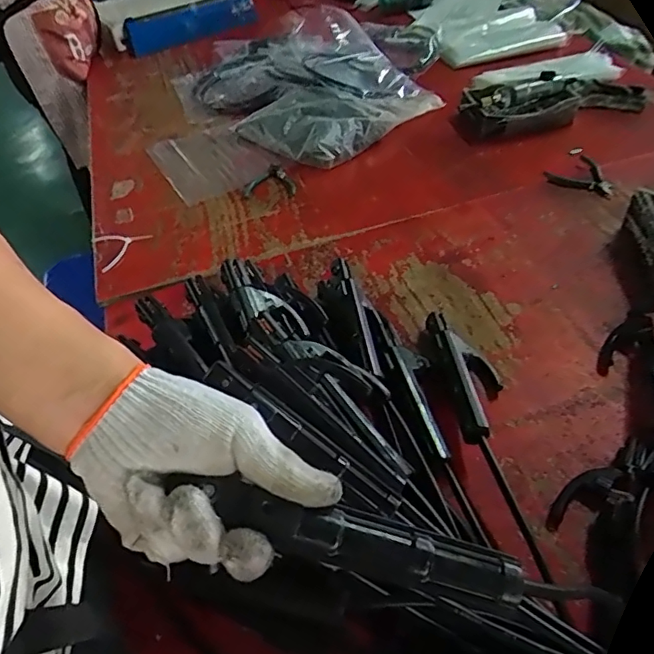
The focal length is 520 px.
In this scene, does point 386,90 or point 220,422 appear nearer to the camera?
point 220,422

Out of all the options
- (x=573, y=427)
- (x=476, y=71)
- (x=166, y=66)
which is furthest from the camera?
(x=166, y=66)

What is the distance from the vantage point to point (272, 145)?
1076mm

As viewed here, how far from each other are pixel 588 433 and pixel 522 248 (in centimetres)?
32.3

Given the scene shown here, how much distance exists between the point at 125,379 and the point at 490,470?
38.4 cm

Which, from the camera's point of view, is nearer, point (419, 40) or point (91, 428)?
point (91, 428)

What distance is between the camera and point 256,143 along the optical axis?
3.628ft

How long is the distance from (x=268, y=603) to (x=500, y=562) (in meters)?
0.23

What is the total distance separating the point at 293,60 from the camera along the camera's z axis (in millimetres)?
1218

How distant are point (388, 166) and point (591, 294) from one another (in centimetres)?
46.5

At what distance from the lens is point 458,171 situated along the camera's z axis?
100.1cm

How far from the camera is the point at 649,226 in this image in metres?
0.72

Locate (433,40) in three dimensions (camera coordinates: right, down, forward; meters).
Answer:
(0.261, -0.705, 1.291)

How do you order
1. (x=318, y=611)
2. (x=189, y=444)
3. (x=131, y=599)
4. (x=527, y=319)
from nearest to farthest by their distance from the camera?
(x=189, y=444) → (x=318, y=611) → (x=131, y=599) → (x=527, y=319)

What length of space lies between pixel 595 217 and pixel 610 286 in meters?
0.17

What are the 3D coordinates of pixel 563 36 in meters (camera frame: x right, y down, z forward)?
(0.567, -0.694, 1.255)

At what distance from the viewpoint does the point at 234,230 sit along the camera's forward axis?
912 millimetres

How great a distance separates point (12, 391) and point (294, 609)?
0.956 ft

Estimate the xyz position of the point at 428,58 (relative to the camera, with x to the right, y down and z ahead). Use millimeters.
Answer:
(257, -682, 1331)

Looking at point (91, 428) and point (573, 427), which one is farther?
point (573, 427)

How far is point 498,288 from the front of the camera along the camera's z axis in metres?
0.75

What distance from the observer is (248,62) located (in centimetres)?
131.7

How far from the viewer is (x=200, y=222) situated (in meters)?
0.93
